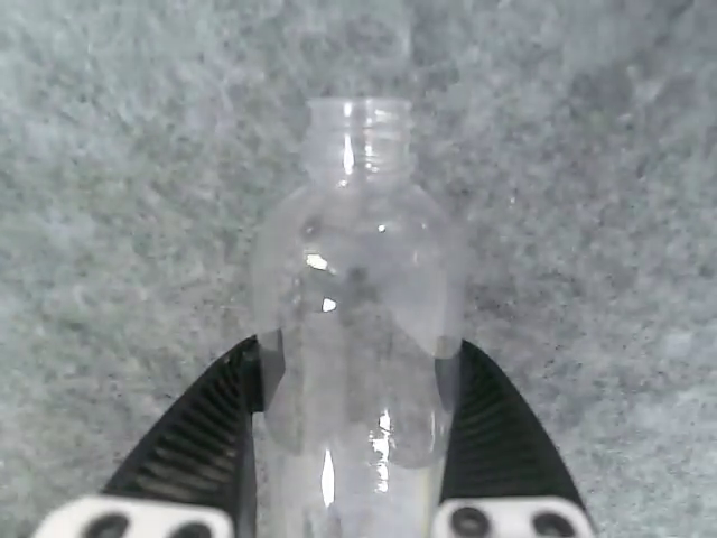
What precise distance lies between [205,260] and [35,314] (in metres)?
0.045

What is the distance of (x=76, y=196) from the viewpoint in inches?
4.54

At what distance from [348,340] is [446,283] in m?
0.027

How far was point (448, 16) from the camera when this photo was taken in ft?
0.345

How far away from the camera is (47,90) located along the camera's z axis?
108 millimetres

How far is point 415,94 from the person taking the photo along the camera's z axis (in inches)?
4.33

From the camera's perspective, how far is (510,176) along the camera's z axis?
117 millimetres

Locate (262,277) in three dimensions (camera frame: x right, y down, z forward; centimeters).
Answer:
(-2.5, 0.2, 11.9)

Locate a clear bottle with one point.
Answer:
(359, 281)

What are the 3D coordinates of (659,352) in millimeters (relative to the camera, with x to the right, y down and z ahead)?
(78, 22, 136)

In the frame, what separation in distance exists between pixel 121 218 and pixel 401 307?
0.224 ft

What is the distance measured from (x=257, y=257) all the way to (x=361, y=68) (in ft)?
0.159

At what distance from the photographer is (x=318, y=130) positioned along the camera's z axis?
0.359 ft

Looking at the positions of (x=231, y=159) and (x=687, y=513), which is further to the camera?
(x=687, y=513)

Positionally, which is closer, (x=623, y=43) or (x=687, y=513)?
(x=623, y=43)

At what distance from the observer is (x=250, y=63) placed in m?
0.107

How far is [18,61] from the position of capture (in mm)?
105

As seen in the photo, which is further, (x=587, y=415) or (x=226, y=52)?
(x=587, y=415)
